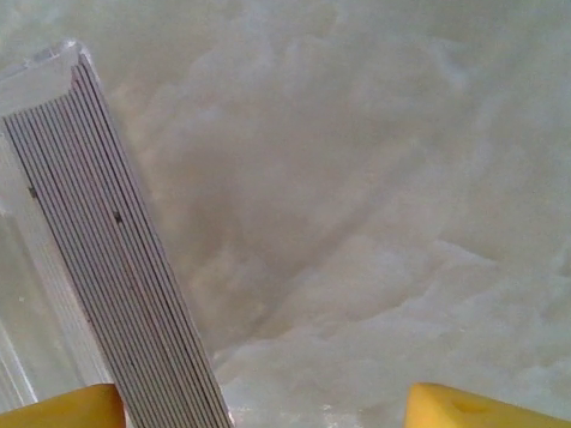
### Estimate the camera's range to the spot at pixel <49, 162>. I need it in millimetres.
Approx. 79 millimetres

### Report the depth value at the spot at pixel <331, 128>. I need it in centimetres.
Approx. 15.9 centimetres

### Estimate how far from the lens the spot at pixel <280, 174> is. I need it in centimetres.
Approx. 16.0 centimetres

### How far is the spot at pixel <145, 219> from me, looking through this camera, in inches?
Approx. 3.2 inches

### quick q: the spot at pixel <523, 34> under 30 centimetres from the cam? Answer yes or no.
Yes

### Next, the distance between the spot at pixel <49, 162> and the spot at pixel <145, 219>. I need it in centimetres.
Approx. 1.9 centimetres

